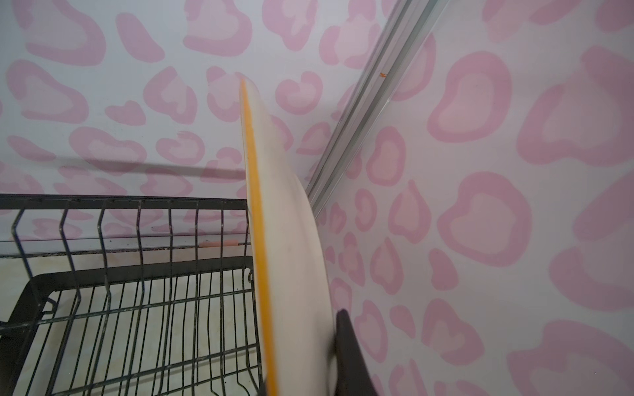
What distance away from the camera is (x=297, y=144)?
34.1 centimetres

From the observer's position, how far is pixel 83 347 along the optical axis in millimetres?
299

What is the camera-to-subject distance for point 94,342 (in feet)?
1.003

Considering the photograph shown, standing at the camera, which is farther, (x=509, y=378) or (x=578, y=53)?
(x=509, y=378)

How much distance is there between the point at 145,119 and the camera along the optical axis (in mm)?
262

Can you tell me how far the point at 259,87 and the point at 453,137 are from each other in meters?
0.214

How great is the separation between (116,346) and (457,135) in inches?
19.37

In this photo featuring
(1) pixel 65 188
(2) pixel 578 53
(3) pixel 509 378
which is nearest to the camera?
(2) pixel 578 53

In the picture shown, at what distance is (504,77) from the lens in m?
0.170

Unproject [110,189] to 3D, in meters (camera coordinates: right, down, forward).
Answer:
(-0.303, -0.013, 0.328)

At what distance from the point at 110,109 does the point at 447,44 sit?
1.171 ft

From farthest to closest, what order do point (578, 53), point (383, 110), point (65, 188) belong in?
point (65, 188)
point (383, 110)
point (578, 53)

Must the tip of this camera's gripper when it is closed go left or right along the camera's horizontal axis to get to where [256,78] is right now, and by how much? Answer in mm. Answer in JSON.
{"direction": "left", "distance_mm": 66}

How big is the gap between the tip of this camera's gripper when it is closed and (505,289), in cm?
16.6

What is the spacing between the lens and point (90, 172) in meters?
0.298

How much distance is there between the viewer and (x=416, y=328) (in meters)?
0.242

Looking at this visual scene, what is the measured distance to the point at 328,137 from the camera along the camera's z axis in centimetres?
34.4

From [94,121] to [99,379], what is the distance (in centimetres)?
30.6

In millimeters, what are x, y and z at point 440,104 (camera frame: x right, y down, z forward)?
(124, -88, 217)

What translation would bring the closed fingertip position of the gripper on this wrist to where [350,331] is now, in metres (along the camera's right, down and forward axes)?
(0.014, -0.006, -0.014)

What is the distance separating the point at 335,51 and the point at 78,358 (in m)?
0.487

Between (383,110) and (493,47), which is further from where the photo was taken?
(383,110)

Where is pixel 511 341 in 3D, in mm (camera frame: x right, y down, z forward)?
(148, 100, 166)

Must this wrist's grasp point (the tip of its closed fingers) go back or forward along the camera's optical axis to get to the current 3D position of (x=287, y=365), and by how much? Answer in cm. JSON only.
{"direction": "back", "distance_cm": 4.5}

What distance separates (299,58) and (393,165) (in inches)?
6.26

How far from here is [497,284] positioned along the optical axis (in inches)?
6.86

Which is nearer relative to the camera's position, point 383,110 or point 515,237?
point 515,237
